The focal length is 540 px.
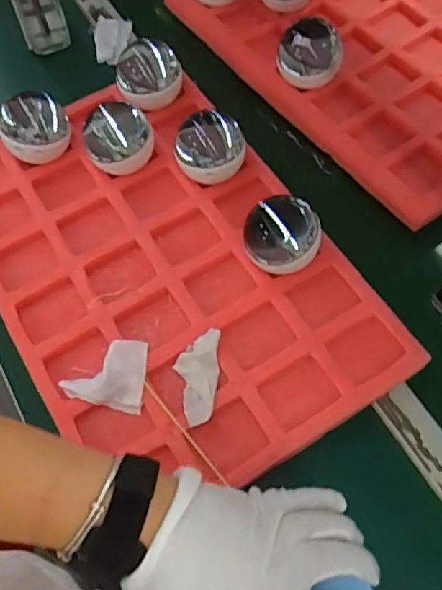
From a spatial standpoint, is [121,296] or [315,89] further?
[315,89]

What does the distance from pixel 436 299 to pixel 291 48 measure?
33.3 centimetres

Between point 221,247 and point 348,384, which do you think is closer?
point 348,384

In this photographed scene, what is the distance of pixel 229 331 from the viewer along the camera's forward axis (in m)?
0.539

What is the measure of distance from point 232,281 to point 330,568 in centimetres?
31.2

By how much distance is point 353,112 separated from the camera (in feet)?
2.139

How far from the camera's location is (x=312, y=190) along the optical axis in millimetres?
716

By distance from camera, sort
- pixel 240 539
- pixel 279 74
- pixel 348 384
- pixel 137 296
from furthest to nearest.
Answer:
pixel 279 74 > pixel 137 296 > pixel 348 384 > pixel 240 539

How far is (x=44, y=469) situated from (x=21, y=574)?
0.592 ft

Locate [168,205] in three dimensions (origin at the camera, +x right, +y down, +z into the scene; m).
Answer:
(-0.059, -0.102, 0.626)

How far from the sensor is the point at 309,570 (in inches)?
12.56

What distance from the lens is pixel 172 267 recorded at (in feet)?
1.890

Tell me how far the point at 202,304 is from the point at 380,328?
0.180 m

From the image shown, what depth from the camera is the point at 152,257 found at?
0.588m

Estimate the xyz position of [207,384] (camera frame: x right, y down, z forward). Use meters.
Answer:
(-0.013, 0.085, 0.512)

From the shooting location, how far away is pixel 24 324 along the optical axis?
558mm

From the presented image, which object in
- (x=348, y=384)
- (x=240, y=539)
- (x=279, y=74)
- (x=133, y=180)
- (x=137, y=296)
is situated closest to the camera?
(x=240, y=539)

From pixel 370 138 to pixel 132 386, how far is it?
0.390 meters

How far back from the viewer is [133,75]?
664 mm

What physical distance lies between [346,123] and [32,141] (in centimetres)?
35.7

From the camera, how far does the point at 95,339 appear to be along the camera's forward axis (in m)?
0.548

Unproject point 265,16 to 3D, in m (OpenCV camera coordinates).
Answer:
(0.062, -0.385, 0.774)
